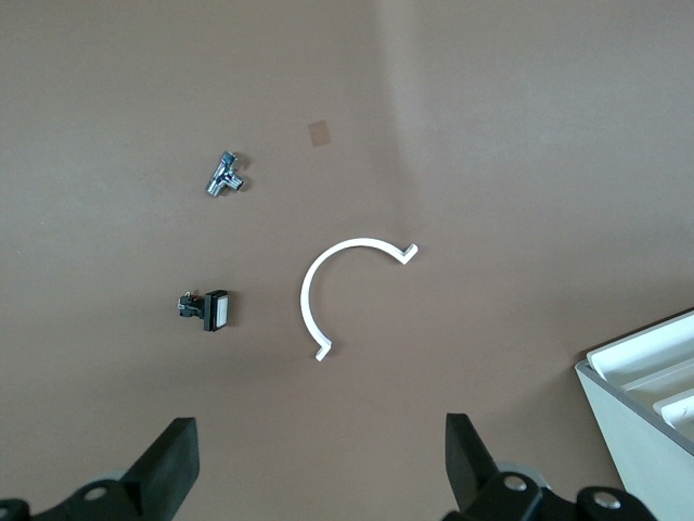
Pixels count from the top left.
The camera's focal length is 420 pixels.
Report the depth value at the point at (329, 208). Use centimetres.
55.6 cm
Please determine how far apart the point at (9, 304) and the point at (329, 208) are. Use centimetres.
47.4 cm
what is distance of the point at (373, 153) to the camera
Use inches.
21.4 in
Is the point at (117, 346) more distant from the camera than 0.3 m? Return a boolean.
true
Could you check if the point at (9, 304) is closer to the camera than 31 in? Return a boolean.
true
